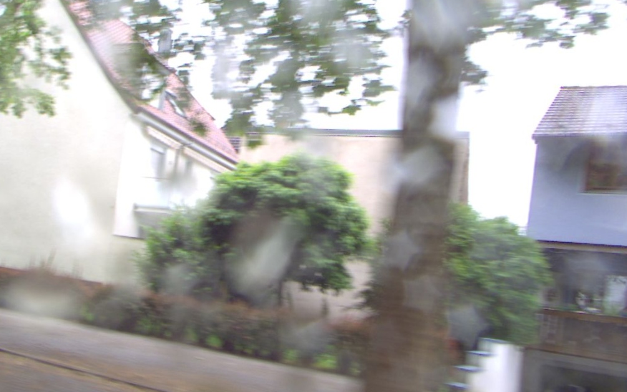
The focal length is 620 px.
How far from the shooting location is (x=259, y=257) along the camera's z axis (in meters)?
14.5

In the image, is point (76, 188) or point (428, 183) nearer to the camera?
point (428, 183)

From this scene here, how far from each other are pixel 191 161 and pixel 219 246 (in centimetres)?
1123

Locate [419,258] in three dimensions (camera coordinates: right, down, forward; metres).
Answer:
(0.66, 0.39, 3.96)

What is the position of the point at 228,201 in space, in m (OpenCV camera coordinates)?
(-1.99, 0.11, 14.24)

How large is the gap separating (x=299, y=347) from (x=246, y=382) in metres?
2.84

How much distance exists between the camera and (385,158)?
1876cm

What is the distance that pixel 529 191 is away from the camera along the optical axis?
1657 cm

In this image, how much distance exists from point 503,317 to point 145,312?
7.82 metres

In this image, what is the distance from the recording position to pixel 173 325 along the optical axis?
40.9 ft

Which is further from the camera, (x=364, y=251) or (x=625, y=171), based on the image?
(x=625, y=171)

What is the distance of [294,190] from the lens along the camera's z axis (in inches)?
543

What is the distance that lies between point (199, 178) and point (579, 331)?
1682 cm

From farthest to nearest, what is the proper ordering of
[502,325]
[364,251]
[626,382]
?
[626,382], [364,251], [502,325]

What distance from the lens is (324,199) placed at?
1369cm

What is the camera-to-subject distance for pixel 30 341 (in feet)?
30.3

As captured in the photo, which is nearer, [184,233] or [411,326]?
[411,326]

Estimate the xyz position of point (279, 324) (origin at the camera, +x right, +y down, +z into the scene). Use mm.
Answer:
(-634, 2317, 11384)

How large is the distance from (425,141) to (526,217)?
13383 mm

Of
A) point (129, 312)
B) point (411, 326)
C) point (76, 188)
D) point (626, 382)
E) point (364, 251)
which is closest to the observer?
point (411, 326)

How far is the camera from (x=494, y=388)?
12536 mm

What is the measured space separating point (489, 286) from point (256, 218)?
17.2 feet

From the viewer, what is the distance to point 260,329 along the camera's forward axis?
37.8 ft
